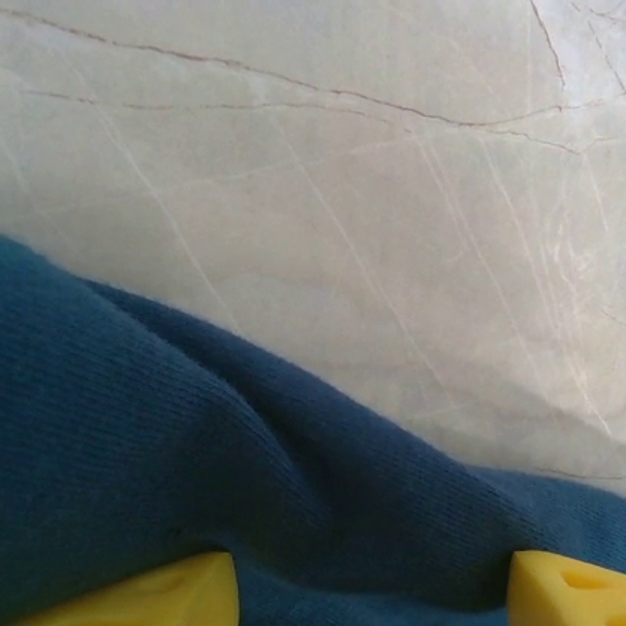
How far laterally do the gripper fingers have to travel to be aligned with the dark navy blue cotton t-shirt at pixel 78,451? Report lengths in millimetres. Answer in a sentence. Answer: For the fingers to line up with the dark navy blue cotton t-shirt at pixel 78,451, the hand should shift 38 millimetres left.
